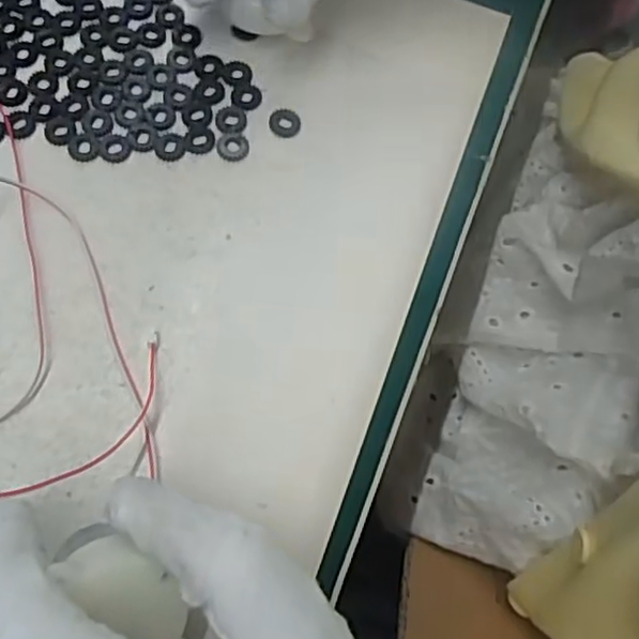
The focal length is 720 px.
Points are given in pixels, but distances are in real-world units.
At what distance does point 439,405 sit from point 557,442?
0.259 feet

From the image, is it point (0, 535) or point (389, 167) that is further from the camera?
point (389, 167)

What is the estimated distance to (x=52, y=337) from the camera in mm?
213

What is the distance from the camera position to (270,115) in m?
0.243

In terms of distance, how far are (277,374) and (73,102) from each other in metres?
0.117

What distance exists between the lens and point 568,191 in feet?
1.138

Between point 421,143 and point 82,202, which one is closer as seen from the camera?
point 82,202

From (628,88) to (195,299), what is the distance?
255 millimetres

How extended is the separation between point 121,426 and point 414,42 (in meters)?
0.172

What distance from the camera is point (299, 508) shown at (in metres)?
0.208

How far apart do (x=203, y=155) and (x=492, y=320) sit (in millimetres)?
175

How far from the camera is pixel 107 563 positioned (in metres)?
0.164

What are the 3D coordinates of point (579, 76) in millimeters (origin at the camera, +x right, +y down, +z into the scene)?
(141, -133, 404)

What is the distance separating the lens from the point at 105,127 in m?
0.234

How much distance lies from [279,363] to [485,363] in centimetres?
16.7

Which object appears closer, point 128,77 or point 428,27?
point 128,77

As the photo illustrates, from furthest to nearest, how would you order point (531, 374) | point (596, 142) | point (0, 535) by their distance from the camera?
point (531, 374)
point (596, 142)
point (0, 535)

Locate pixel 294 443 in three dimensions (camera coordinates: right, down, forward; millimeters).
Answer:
(-8, 36, 215)

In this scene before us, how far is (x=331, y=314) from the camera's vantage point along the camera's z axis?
8.93 inches

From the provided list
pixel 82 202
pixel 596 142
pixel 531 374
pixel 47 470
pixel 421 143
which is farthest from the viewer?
pixel 531 374

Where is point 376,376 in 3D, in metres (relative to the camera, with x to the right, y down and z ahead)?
(0.017, 0.017, 0.225)

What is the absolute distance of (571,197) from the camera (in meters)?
0.344

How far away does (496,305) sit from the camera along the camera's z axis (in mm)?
356
